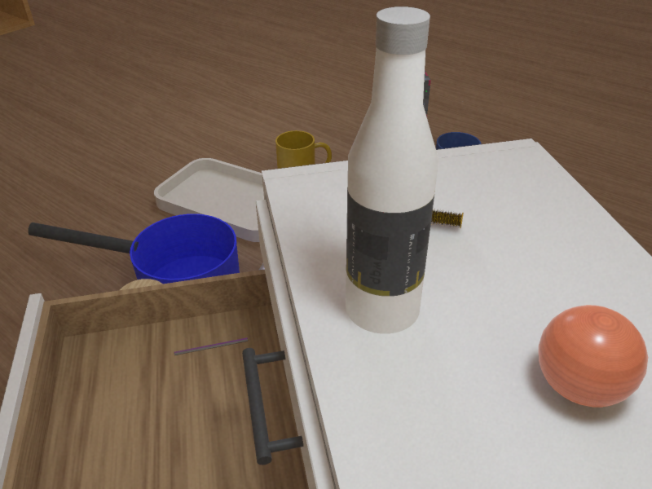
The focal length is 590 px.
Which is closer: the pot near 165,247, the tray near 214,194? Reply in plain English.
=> The pot is nearer the lens.
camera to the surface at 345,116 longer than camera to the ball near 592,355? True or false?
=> True
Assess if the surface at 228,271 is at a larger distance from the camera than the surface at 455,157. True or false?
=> True
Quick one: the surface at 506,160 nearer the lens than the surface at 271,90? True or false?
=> True
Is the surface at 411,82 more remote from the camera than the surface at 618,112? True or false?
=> False
